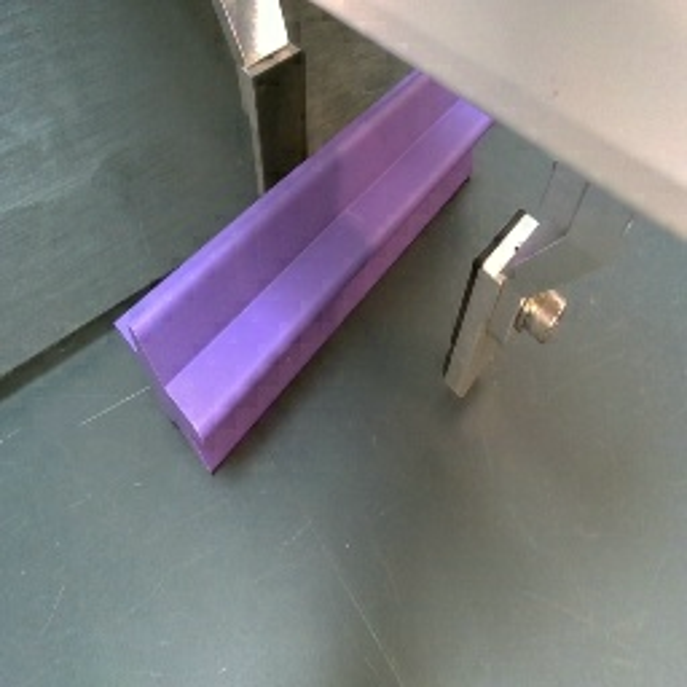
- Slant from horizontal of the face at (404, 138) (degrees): 74°
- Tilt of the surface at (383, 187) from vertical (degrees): 86°
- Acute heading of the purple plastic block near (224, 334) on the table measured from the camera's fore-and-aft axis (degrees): 47°
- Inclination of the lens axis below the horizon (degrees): 51°
